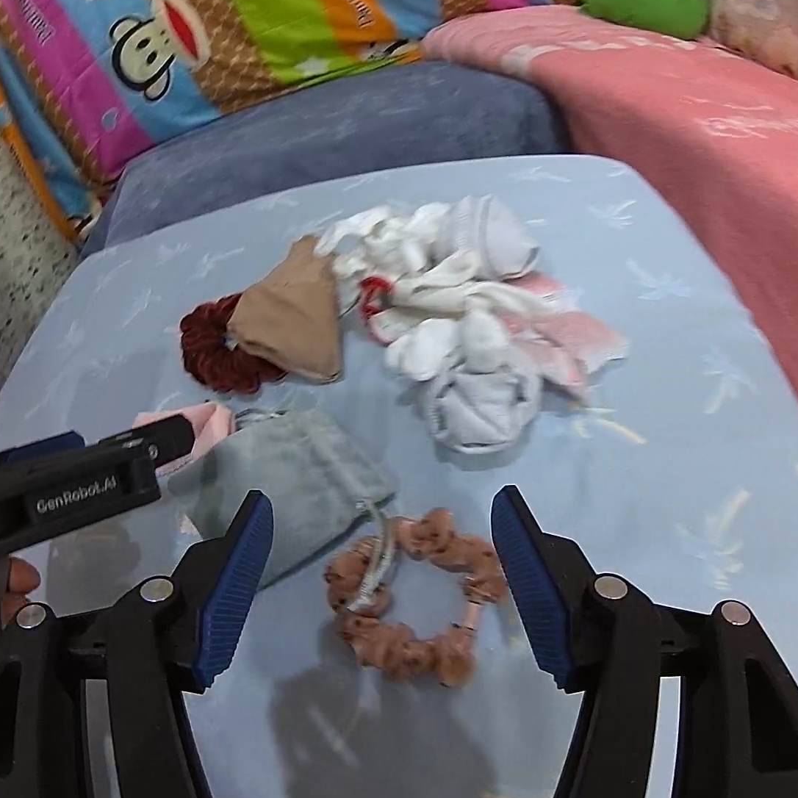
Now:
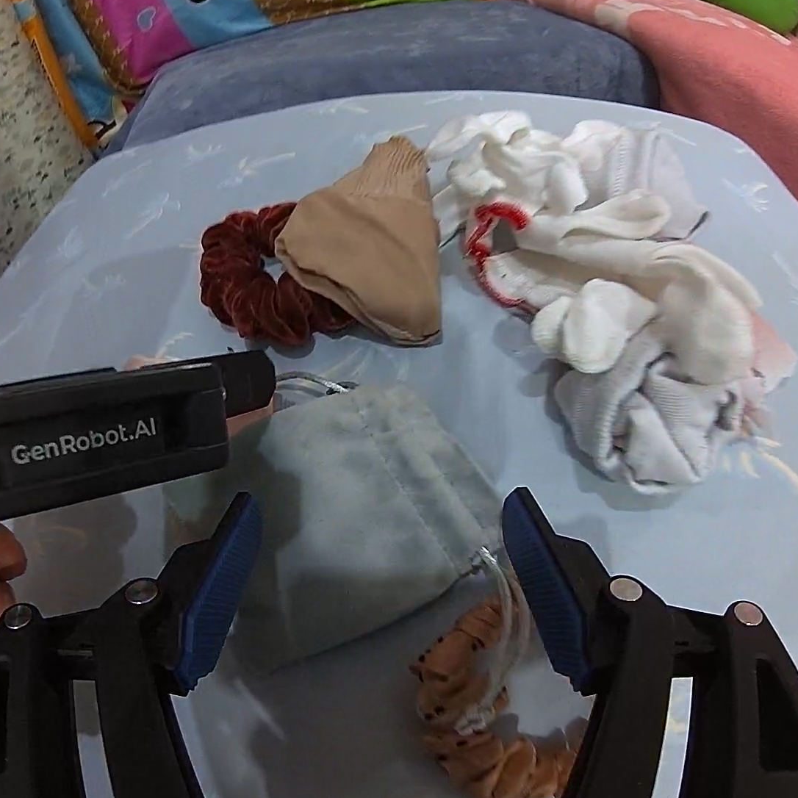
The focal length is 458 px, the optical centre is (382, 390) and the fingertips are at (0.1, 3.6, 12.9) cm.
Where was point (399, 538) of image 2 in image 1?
[313, 499]
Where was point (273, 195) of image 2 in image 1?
[228, 286]
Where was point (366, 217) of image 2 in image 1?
[283, 301]
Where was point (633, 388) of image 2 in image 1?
[445, 384]
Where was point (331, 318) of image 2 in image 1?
[271, 372]
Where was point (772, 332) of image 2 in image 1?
[600, 326]
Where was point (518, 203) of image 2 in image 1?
[384, 274]
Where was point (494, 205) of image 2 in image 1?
[368, 279]
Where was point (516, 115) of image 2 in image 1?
[378, 211]
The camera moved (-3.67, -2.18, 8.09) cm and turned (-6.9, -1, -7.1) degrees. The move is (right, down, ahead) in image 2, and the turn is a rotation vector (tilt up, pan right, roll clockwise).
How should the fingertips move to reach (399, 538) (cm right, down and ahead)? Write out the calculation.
Match in image 1: (313, 499)
Lens distortion: small
Corrected for the turn = (313, 499) rotated by (6.9, 1, 7.1) degrees = (313, 433)
Disparity in y = 433 - 538 = -105 px
Pixels from centre = 433 - 390 = 43 px
Depth = (focal length * move down - pixels from centre * move ahead) / disparity = (458 * (-2.18) - 43 * 8.09) / (-105) = (-998.44 - 347.87) / (-105) = -1346.31 / (-105) = 12.8 cm
Right of the camera = (x - centre x) * depth / focal length = (399 - 382) * 12.8 / 458 = 0.5 cm
Down from the camera = (y - centre y) * depth / focal length = (538 - 390) * 12.8 / 458 = 4.1 cm
Offset = (right, down, depth) - fingertips = (0.5, 4.1, 12.8) - (0.1, 3.6, 12.9) = (0.4, 0.5, -0.1) cm
Would the fingertips close on that exact spot? yes
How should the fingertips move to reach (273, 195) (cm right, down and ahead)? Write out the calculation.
Match in image 1: (228, 286)
Lens distortion: large, but it has little effect on this depth
Corrected for the turn = (228, 286) rotated by (6.9, 1, 7.1) degrees = (249, 208)
Disparity in x = 249 - 273 = -24 px
Pixels from centre = 249 - 382 = -133 px
Depth = (focal length * move right - pixels from centre * move ahead) / disparity = (458 * (-3.67) - (-133) * 8.09) / (-24) = (-1680.86 - (-1075.97)) / (-24) = -604.89 / (-24) = 25.2 cm
Right of the camera ≈ -6.6 cm
Down from the camera ≈ -11.8 cm
Offset = (right, down, depth) - fingertips = (-6.6, -11.8, 25.2) - (0.1, 3.6, 12.9) = (-6.7, -15.4, 12.3) cm
Would the fingertips close on that exact spot? no
